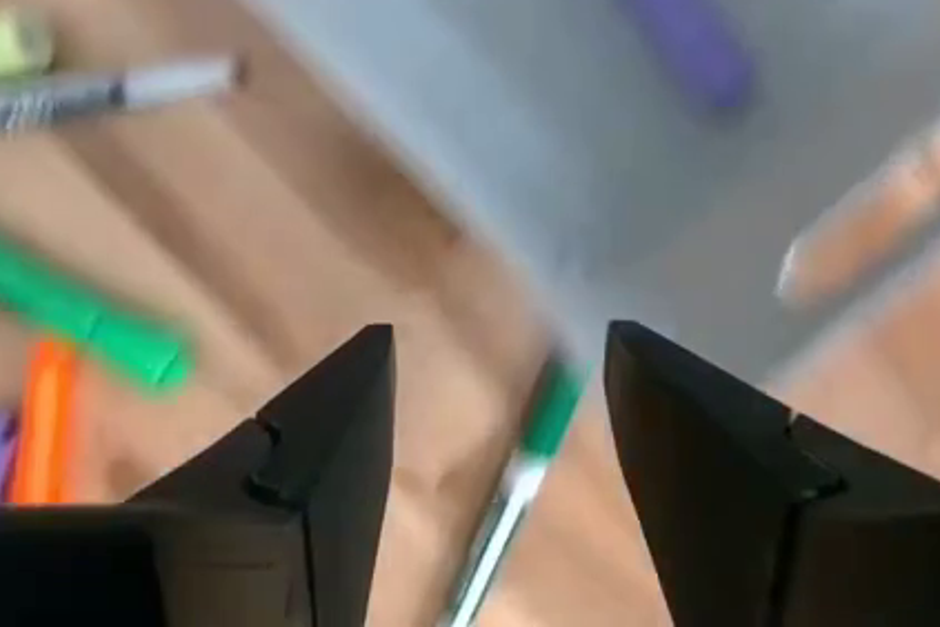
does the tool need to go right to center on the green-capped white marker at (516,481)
yes

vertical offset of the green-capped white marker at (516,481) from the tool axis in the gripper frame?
3.5 in down

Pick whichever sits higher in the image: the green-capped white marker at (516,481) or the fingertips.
the fingertips

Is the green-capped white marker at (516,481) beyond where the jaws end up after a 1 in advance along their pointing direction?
yes

